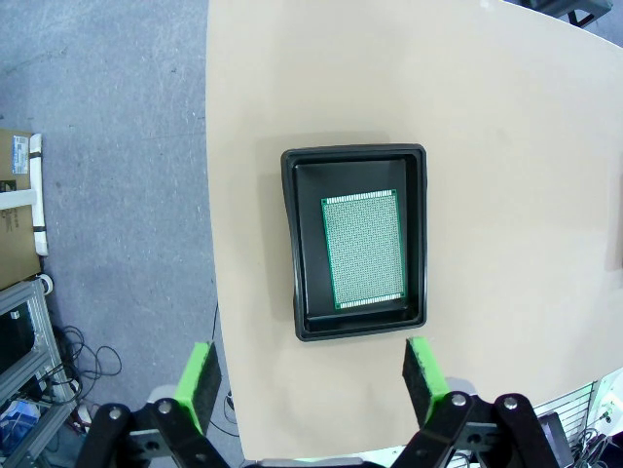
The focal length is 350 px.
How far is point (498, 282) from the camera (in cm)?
39.1
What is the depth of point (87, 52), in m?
1.022
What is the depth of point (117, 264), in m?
1.192
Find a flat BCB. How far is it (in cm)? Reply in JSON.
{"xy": [363, 249], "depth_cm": 36.1}
